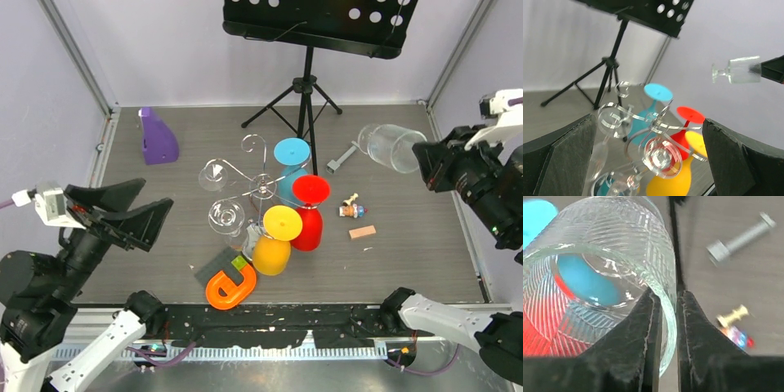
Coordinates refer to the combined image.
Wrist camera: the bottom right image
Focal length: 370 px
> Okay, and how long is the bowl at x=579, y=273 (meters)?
close to 0.036 meters
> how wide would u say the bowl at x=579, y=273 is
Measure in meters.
About 0.015 meters across.
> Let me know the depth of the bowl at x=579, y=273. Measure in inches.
The depth is 7.0 inches.
